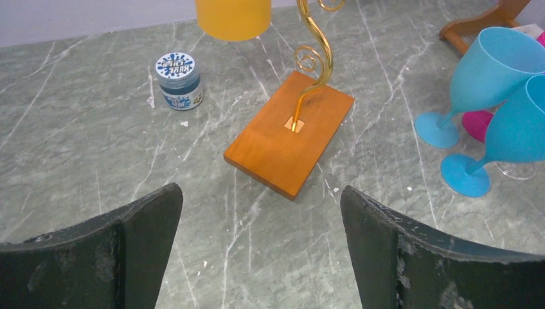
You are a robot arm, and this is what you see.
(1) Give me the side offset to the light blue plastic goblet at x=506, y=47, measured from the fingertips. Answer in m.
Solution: 0.313 meters right
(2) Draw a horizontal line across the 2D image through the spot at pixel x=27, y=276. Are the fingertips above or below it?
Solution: above
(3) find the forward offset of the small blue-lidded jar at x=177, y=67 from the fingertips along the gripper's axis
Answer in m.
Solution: 0.284 meters
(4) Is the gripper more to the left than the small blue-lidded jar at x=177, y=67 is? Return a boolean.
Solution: false
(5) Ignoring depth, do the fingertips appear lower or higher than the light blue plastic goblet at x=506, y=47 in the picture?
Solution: lower
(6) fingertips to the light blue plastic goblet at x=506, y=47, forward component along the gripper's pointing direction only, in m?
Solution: 0.262 meters
